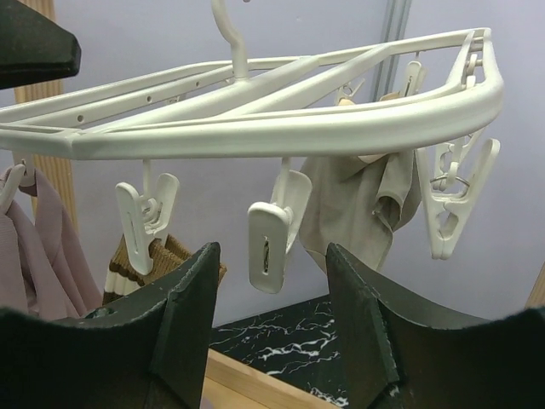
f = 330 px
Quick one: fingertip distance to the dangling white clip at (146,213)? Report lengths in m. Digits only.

0.064

